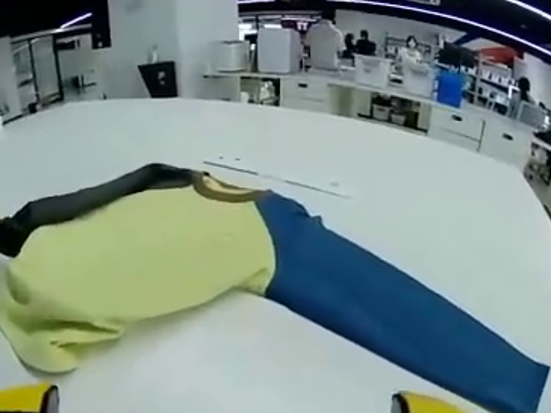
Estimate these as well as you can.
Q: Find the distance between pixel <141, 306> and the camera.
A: 0.24 metres
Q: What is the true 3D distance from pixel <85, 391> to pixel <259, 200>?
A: 0.33 metres
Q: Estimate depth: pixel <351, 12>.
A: 5.81 metres
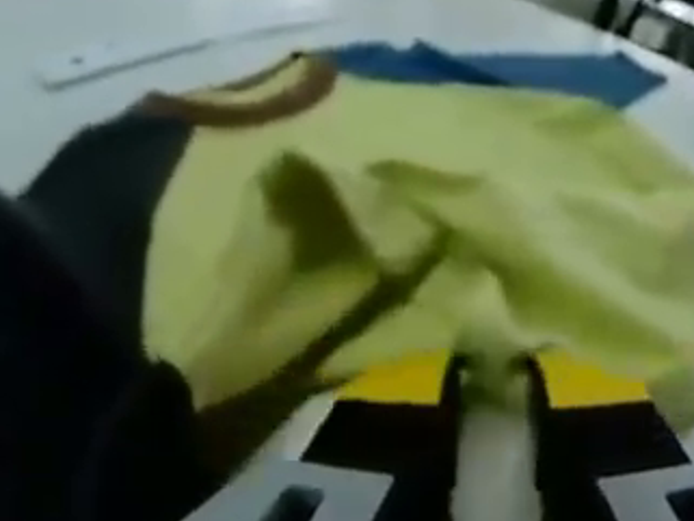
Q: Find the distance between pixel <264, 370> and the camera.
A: 0.13 metres
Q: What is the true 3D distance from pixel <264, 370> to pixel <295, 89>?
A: 0.20 metres
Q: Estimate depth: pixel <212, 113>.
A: 0.24 metres
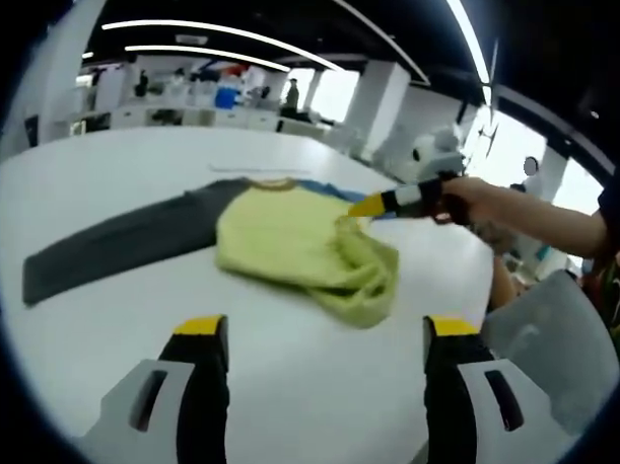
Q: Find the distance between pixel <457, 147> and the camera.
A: 0.24 metres
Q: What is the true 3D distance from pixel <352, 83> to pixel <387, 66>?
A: 1.28 metres
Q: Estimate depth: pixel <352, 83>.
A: 4.32 metres
